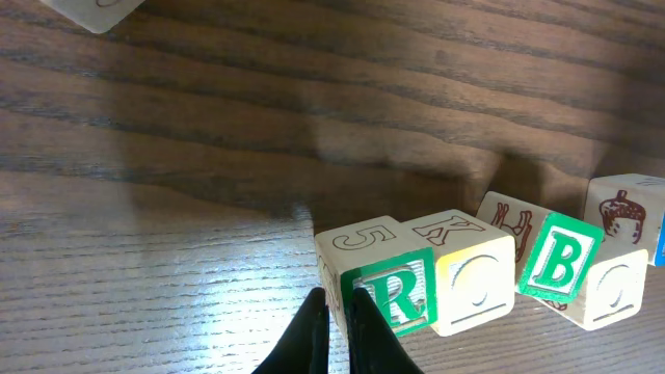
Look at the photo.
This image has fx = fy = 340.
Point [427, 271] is 1.3 inches above the table.
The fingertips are 1.1 inches off the table.
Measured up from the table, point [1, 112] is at 0.0 inches.
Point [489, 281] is 1.3 inches above the table.
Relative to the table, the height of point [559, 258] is 1.2 inches.
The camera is 4.3 inches above the table.
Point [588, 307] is 1.2 inches above the table.
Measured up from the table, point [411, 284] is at 1.3 inches.
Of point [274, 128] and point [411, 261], point [411, 261] is higher.
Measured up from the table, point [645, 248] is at 1.1 inches.
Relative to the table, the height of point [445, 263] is 1.3 inches.
